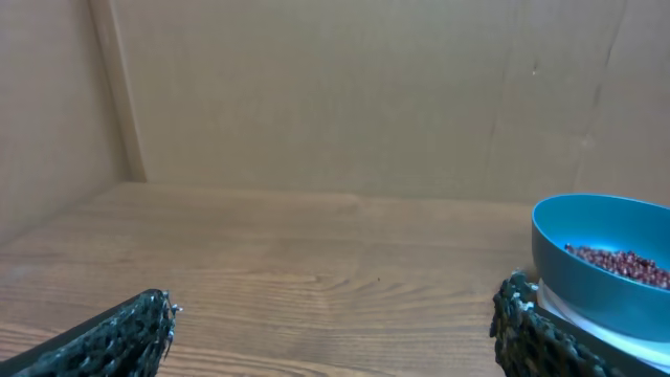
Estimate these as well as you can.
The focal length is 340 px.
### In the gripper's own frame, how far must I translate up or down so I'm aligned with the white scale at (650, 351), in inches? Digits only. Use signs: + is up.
-6.3

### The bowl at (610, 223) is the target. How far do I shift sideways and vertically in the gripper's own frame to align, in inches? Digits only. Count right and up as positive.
[11.9, -4.9]

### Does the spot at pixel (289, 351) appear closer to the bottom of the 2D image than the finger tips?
yes

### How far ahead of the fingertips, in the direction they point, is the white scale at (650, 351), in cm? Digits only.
11.4

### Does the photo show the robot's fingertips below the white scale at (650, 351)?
no

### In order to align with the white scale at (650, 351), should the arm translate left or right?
right

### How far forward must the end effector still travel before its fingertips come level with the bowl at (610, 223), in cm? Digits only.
24.6

